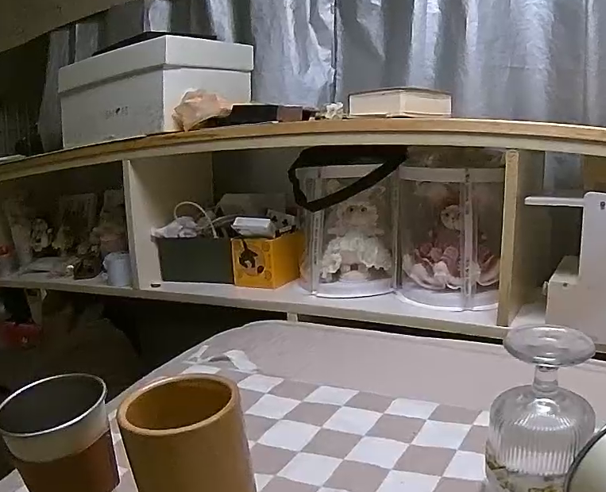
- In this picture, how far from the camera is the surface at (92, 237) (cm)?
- 136.6 centimetres
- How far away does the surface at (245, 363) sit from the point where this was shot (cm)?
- 72.4 centimetres
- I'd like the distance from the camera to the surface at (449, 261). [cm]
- 89.6 centimetres
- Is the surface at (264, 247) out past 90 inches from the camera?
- no
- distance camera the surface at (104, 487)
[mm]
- 369 millimetres
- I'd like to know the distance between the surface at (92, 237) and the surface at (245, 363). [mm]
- 796 millimetres
